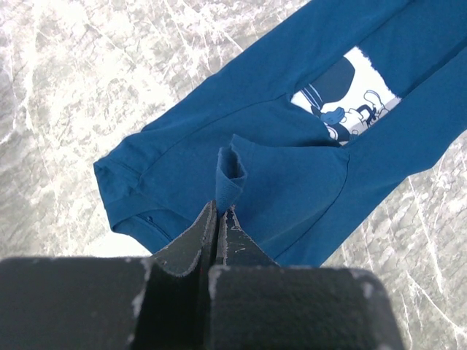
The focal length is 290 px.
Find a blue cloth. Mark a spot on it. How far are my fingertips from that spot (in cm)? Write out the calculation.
Where the fingertips would meet: at (221, 210), depth ≈ 14.9 cm
Blue cloth: at (295, 218), depth ≈ 27.2 cm
Forward = object depth - fingertip depth = 27.2 - 14.9 = 12.3 cm
Right of the fingertips ≈ 6.6 cm
Down from the fingertips ≈ 2.2 cm
Total distance = √(forward² + right² + down²) = √(12.3² + 6.6² + 2.2²) = 14.1 cm
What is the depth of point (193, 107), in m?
0.326
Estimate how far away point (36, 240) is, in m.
0.314
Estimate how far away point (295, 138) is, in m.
0.320
